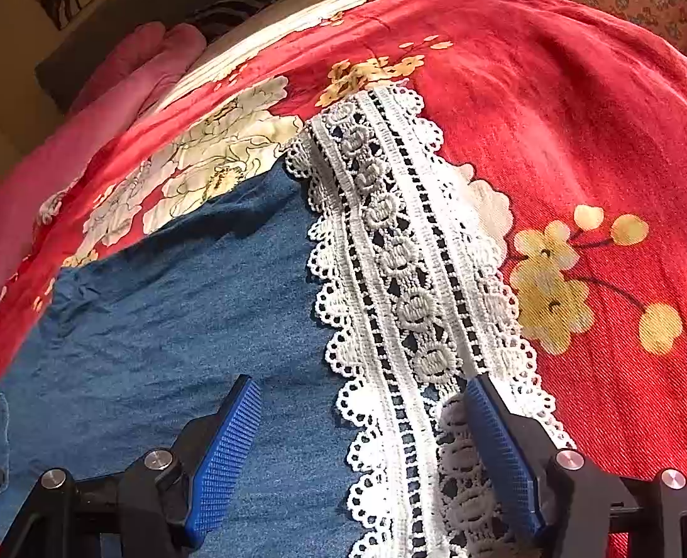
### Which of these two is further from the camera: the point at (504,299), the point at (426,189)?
point at (426,189)

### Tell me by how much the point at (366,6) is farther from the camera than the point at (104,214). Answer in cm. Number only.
9.6

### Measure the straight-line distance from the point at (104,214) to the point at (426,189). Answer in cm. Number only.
37.2

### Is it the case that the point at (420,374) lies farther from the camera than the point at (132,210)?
no

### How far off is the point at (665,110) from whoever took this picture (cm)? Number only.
12.4

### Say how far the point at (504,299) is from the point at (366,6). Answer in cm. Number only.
53.0

